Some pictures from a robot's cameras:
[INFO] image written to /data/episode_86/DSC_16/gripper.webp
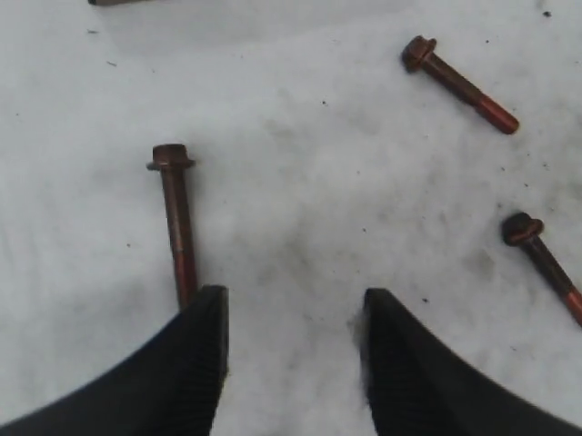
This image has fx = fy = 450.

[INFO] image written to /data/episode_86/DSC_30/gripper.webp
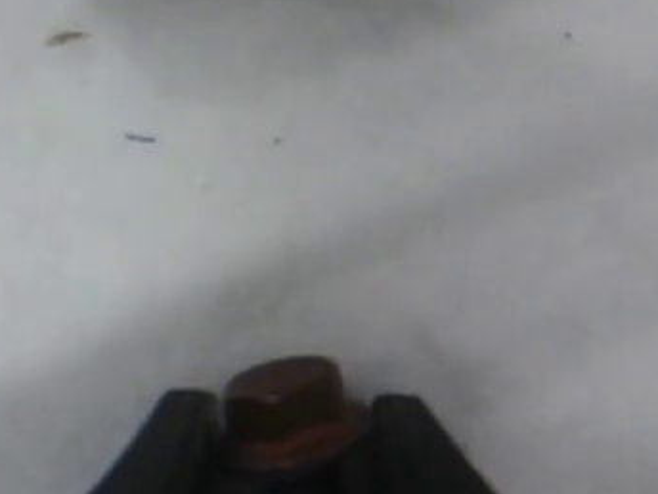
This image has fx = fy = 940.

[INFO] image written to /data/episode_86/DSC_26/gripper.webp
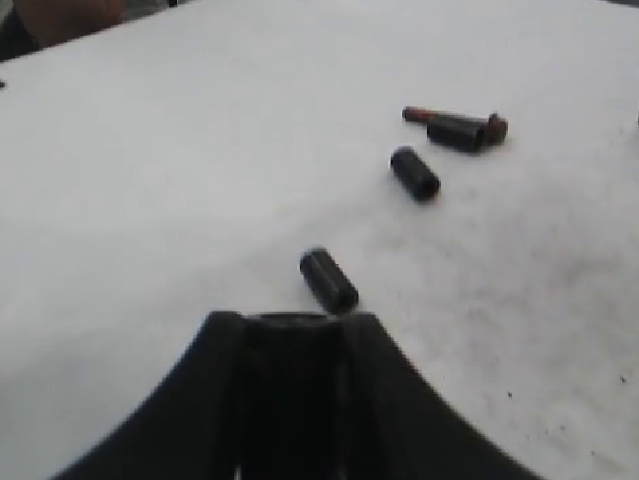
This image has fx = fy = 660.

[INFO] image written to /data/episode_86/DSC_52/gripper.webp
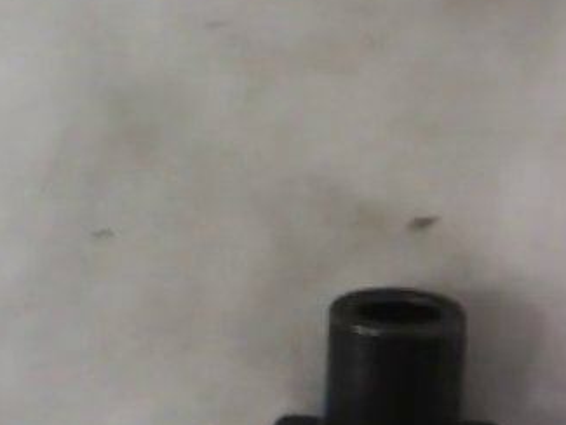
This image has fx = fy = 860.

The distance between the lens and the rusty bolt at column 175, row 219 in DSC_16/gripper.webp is 7.5 inches.
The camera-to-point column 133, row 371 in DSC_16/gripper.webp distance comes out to 3.0 inches.
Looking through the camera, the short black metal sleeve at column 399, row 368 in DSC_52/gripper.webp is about 3.9 inches away.
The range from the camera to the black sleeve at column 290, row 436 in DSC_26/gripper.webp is 4.2 inches.
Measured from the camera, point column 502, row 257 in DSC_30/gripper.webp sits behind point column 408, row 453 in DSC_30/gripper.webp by 1.3 inches.
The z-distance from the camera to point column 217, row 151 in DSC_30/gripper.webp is 5.0 inches.
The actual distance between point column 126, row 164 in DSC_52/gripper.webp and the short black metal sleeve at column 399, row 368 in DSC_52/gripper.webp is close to 2.0 inches.
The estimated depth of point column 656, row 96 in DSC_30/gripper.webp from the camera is 5.3 inches.
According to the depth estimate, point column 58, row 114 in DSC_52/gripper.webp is 5.0 inches from the camera.
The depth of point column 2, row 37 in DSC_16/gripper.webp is 7.6 inches.
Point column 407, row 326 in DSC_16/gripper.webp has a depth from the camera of 3.7 inches.
